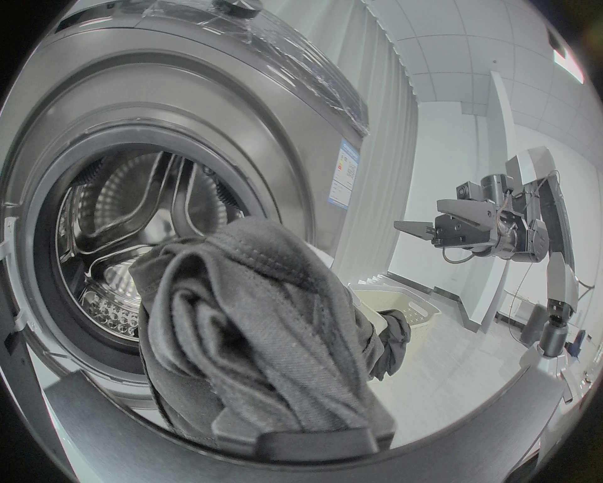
[request] How far does the camera sit from the spot at pixel x=173, y=180, in centimeters? Return JSON.
[reply] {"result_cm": 31.4}
[request] Tell me: the spot at pixel x=258, y=117 or the spot at pixel x=433, y=152, which is nearer the camera? Return JSON.
[reply] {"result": "spot at pixel x=258, y=117"}
[request] What's the distance from my viewpoint to the spot at pixel x=368, y=227, in centimeters? Return JSON.
[reply] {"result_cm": 136.4}
[request] So how far is the spot at pixel x=272, y=132 from the spot at pixel x=258, y=117, in centimeters? Return JSON.
[reply] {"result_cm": 2.3}
[request] what is the distance from camera to the spot at pixel x=387, y=209 minus the distance to the spot at pixel x=265, y=216
Use centimeters. Return JSON.
[reply] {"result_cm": 136.8}
[request] In this picture, how far from the camera is the spot at pixel x=272, y=132, in centimeters? Return JSON.
[reply] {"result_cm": 16.4}
